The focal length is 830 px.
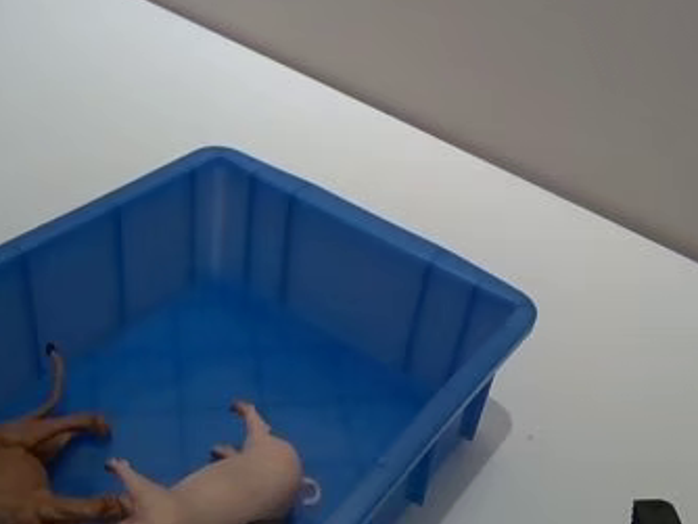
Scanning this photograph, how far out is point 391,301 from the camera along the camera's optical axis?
0.38m

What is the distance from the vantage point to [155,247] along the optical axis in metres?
0.39

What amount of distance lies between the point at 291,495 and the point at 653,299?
27.8 centimetres

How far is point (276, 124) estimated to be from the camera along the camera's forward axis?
580 millimetres

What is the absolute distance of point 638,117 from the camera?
51.5cm

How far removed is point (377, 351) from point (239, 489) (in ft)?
0.39

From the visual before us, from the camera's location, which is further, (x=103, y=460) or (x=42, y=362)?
(x=42, y=362)

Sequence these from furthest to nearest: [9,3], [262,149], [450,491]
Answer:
[9,3] > [262,149] > [450,491]

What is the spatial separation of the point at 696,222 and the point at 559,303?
0.424 feet

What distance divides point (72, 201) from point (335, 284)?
17.7 centimetres

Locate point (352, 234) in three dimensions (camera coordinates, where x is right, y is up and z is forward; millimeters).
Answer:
(2, 12, 374)

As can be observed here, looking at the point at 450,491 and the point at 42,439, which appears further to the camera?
the point at 450,491

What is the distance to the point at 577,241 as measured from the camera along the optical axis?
1.705 ft

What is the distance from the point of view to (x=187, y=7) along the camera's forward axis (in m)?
0.70

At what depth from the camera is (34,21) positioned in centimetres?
64.6

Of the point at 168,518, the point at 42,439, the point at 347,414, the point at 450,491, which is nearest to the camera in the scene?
the point at 168,518

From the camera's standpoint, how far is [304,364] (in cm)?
39.2

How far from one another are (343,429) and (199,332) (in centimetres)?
8.6

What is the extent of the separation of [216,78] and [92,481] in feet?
1.21

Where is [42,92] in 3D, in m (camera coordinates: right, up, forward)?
(-0.198, 0.109, 0.568)

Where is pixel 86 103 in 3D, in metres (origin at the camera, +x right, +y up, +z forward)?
(-0.170, 0.103, 0.567)

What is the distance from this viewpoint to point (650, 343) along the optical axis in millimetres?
449

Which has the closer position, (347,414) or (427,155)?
(347,414)
